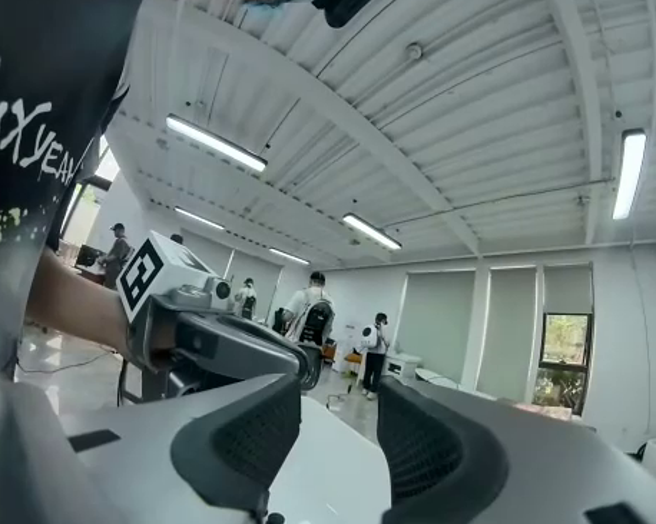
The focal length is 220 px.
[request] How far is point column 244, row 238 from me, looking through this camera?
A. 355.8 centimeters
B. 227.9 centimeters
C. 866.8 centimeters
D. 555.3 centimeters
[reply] D
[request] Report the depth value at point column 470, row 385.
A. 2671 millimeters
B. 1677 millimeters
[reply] A
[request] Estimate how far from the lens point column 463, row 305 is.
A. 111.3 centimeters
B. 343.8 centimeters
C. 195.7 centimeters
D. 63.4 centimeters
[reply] B
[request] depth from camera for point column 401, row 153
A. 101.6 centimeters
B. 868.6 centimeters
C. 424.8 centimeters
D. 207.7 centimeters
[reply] D
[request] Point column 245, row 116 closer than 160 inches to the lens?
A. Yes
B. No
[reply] A
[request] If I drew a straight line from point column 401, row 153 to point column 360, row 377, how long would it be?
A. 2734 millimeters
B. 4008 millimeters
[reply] B
